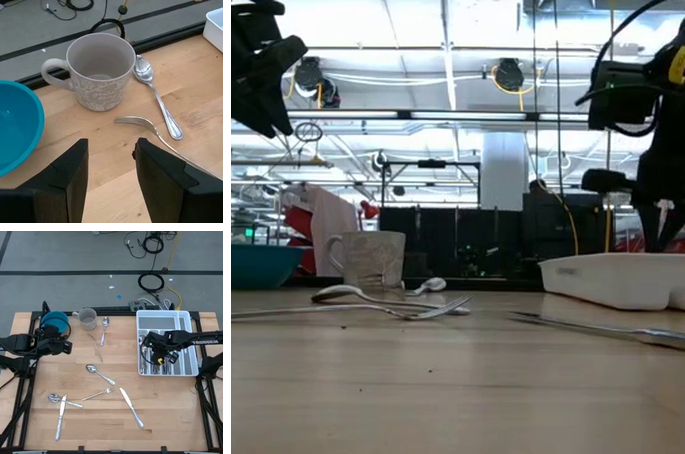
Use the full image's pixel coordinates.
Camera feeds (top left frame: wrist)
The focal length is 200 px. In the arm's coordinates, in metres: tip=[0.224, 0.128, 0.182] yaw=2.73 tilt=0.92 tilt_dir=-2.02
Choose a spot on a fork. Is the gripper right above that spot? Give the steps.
Fork: at (141, 121)
Going straight down, the gripper lands at: (92, 206)
Gap right in the image ≈ 0.083 m
Gap up in the image ≈ 0.131 m
Image right, in the arm's axes = (cos(yaw), sin(yaw)) = (cos(2.73), sin(2.73)) = (-0.916, 0.400)
Image up, in the arm's axes = (-sin(yaw), cos(yaw)) = (-0.400, -0.916)
Move = gap right × image right + gap up × image up = 0.083 × (-0.916, 0.400) + 0.131 × (-0.400, -0.916) = (-0.128, -0.087) m
Target = tip + move = (0.224, 0.128) + (-0.128, -0.087) = (0.096, 0.041) m
Distance to move = √((-0.128)² + (-0.087)²) = 0.155 m
Lined up (within 0.02 m)? 0.155 ≥ 0.02, so no
